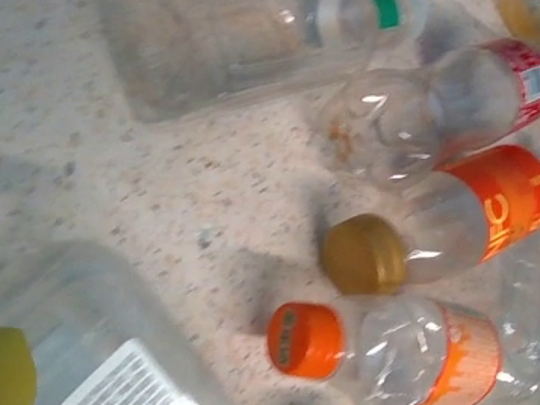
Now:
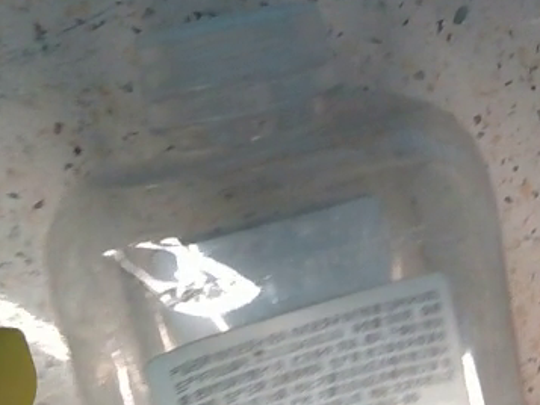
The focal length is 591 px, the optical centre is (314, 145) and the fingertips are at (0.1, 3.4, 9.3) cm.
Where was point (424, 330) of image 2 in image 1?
[138, 380]
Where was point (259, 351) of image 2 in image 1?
out of view
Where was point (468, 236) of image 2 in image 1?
[139, 310]
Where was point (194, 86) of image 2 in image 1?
out of view
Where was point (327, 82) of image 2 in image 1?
out of view
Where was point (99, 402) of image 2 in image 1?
out of view
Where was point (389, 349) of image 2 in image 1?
out of view
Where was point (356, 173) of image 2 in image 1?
[44, 311]
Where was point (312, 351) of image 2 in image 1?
out of view
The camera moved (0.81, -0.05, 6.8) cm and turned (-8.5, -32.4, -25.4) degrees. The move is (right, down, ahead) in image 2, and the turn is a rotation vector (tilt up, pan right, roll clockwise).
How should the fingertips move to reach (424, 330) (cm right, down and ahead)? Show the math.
Same point in image 1: (138, 380)
Lens distortion: small
With the camera's turn undone = (138, 380) rotated by (8.5, 32.4, 25.4) degrees = (411, 259)
Disparity in y = 259 - 330 = -71 px
Pixels from centre = 259 - 145 = 114 px
Depth = (focal length * move down - pixels from centre * move ahead) / disparity = (591 * (-0.05) - 114 * 6.8) / (-71) = (-29.55 - 775.2) / (-71) = -804.75 / (-71) = 11.3 cm
Right of the camera = (x - centre x) * depth / focal length = (424 - 314) * 11.3 / 591 = 2.1 cm
Down from the camera = (y - centre y) * depth / focal length = (330 - 145) * 11.3 / 591 = 3.5 cm
Offset = (right, down, depth) - fingertips = (2.1, 3.5, 11.3) - (0.1, 3.4, 9.3) = (2.0, 0.1, 2.0) cm
Between the fingers? no
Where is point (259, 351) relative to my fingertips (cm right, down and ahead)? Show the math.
Same point in image 1: out of view, so can't triangulate
Depth by eye ~ 11.1 cm
Right of the camera = (x - centre x) * depth / focal length = (259 - 314) * 11.1 / 591 = -1.0 cm
Down from the camera = (y - centre y) * depth / focal length = (351 - 145) * 11.1 / 591 = 3.9 cm
Offset = (right, down, depth) - fingertips = (-1.0, 3.9, 11.1) - (0.1, 3.4, 9.3) = (-1.1, 0.5, 1.8) cm
Between the fingers? maybe
